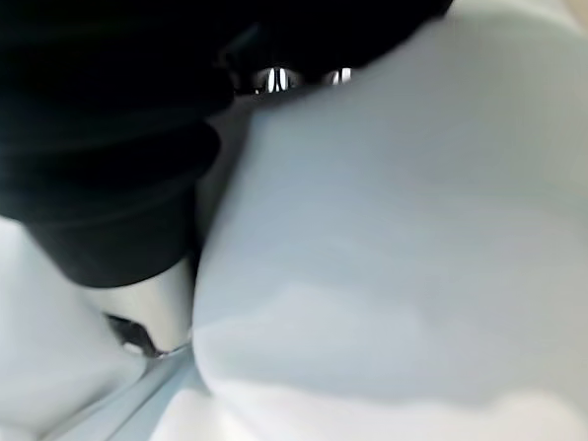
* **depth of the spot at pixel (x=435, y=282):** 0.08 meters.
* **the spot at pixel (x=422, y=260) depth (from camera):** 0.09 meters.
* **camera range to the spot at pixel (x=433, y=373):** 0.08 meters.
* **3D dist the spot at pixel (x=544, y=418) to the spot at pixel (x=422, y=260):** 0.06 meters.
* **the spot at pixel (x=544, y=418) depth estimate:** 0.09 meters.
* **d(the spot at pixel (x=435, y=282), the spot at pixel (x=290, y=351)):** 0.05 meters.
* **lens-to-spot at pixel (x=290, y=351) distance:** 0.09 meters.
